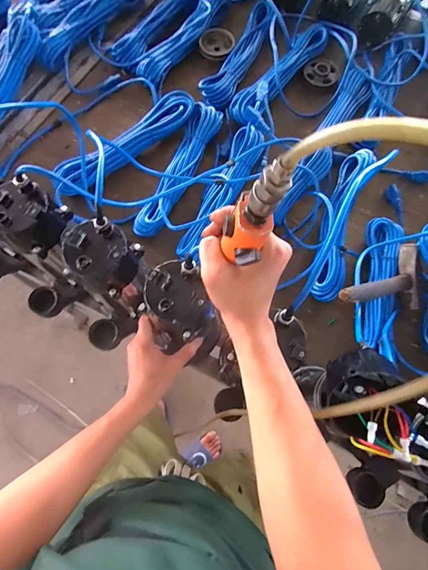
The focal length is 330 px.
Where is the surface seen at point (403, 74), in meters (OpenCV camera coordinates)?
(0.470, -0.521, 0.833)

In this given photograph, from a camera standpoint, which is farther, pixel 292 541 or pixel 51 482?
pixel 51 482

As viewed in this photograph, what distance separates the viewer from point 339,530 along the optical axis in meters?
0.257

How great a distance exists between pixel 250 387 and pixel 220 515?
0.218 meters

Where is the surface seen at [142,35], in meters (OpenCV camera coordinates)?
(-0.181, -0.629, 0.855)

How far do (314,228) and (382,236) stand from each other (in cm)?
13.8

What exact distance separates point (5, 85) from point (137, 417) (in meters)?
0.822

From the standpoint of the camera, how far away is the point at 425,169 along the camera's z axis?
78.4 centimetres

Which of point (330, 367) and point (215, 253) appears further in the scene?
point (330, 367)

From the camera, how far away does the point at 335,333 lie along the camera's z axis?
0.646m

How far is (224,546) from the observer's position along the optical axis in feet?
1.253

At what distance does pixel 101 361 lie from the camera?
57.89 inches

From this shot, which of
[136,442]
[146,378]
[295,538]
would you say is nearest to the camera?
[295,538]

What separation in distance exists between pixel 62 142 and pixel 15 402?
1.088 m

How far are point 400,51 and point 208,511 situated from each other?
1.092 meters

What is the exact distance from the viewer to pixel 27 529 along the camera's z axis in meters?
0.348

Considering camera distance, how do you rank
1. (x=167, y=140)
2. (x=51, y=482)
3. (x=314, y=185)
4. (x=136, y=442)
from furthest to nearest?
(x=167, y=140) > (x=314, y=185) > (x=136, y=442) > (x=51, y=482)

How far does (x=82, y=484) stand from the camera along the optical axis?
1.324 feet

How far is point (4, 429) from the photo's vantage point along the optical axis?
4.322ft

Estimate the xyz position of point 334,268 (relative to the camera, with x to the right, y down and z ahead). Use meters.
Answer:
(0.231, -0.031, 0.634)

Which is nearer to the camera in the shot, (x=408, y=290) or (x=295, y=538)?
(x=295, y=538)

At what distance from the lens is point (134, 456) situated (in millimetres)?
573

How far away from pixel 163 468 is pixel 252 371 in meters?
0.302
